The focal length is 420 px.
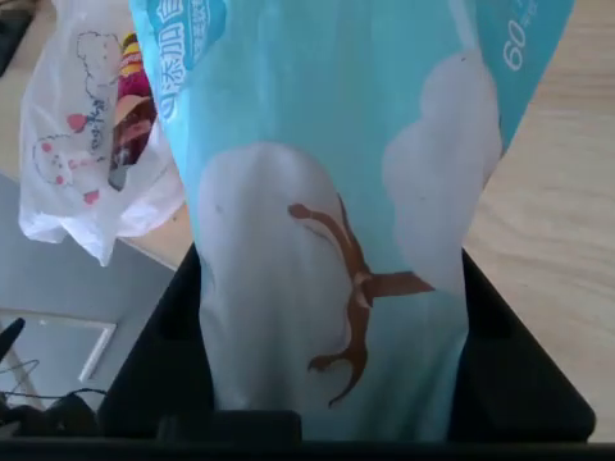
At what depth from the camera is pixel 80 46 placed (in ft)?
1.702

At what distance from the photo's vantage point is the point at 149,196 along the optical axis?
1.367 feet

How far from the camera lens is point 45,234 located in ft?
1.514

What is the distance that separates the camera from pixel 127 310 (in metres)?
1.724

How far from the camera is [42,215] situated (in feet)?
1.474

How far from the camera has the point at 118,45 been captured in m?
0.528

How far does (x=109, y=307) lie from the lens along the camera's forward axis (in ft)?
5.860

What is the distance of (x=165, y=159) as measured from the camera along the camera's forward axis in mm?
407

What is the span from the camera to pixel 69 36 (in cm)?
50.7
